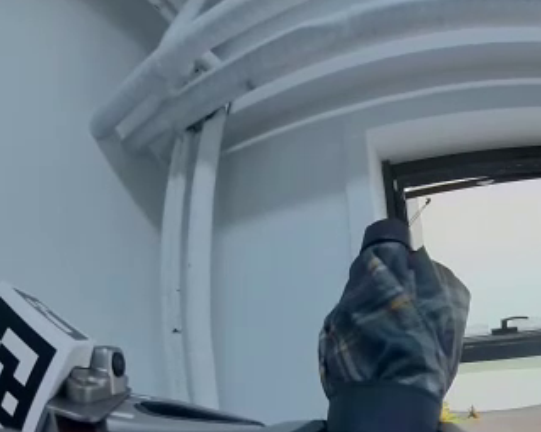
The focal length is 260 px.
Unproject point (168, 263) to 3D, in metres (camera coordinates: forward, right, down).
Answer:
(1.074, -0.409, 0.169)

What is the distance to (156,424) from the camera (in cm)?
11.6

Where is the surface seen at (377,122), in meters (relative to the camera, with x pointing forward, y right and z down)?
(0.952, 0.377, -0.378)

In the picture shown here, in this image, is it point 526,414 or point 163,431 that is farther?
point 526,414

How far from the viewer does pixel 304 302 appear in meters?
0.897

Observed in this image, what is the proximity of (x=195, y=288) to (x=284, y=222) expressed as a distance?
412 mm

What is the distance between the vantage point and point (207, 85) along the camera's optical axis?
107.1cm

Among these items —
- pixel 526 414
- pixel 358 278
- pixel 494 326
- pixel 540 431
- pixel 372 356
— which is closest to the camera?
pixel 372 356

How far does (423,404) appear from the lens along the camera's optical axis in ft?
0.198

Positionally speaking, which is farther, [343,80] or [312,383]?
[343,80]

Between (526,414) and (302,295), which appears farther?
(302,295)

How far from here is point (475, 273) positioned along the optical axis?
2.658ft

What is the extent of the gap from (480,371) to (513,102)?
1083 millimetres

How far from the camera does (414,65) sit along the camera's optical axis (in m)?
0.883

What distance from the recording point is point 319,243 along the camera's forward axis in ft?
3.061

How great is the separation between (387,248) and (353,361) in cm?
5.0

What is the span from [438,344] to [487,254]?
43.32 inches

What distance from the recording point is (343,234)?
0.884 metres

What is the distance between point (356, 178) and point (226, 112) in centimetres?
67.4

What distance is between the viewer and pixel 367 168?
2.982 feet

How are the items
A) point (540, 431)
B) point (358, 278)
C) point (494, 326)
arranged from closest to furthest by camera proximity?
1. point (358, 278)
2. point (540, 431)
3. point (494, 326)

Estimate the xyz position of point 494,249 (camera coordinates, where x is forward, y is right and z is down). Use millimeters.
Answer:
(789, 905, 85)

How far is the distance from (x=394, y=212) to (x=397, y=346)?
1.093 m
